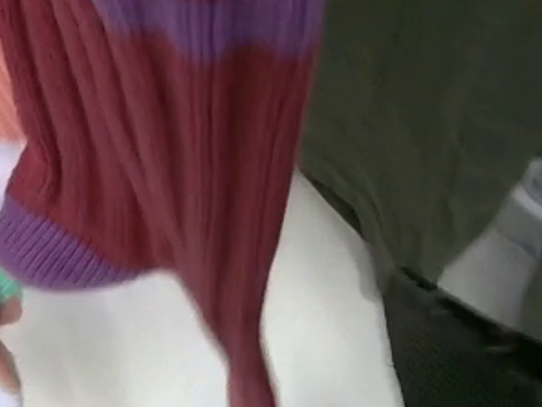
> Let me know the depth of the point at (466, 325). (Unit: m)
Somewhere near 0.11m.
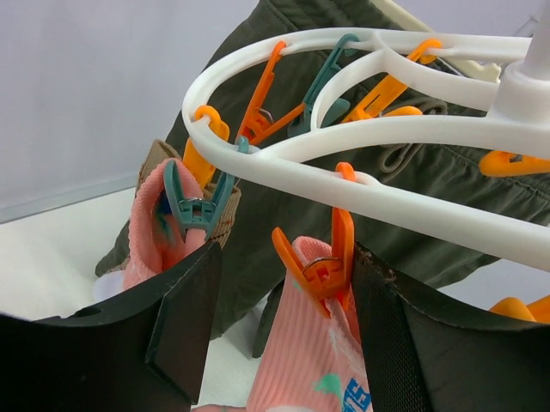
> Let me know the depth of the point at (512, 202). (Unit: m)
Somewhere near 0.33m.
